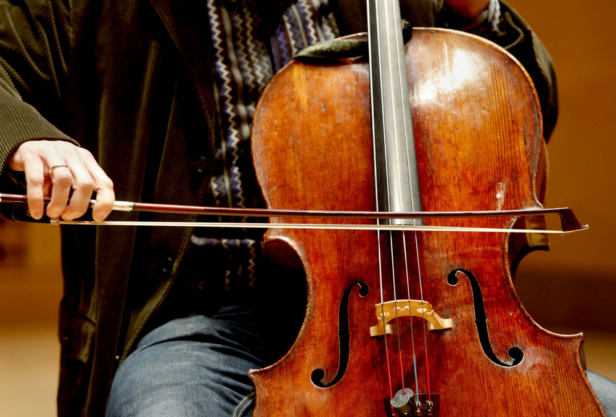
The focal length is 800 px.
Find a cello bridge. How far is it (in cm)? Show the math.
Pixel: (406, 311)
Edge pixels: (376, 316), (451, 319)
Size in pixels = √((451 - 376)² + (319 - 316)²) = 75 px
Physical size ≈ 8.7 cm
Depth = focal length · physical size / size in pixels = 800 · 8.7 / 75 = 92.8 cm
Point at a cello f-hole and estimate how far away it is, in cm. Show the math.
Pixel: (342, 338)
Edge pixels: (325, 387), (358, 281)
Size in pixels = √((358 - 325)² + (387 - 281)²) = 111 px
Physical size ≈ 13.0 cm
Depth = focal length · physical size / size in pixels = 800 · 13.0 / 111 = 93.7 cm
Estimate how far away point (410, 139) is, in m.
1.04
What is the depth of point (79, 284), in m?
1.25
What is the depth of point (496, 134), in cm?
105.2
